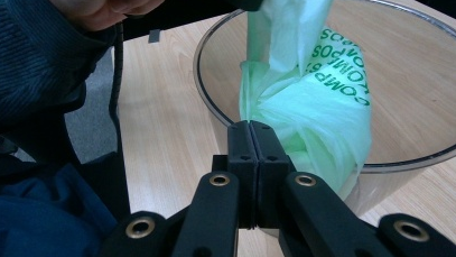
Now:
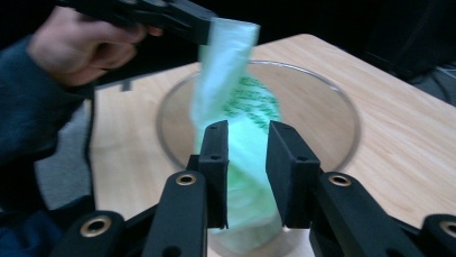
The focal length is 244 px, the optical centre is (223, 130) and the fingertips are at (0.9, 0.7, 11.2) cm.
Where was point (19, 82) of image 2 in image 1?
[31, 21]
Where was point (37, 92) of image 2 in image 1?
[53, 34]
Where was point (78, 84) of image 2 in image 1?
[99, 29]
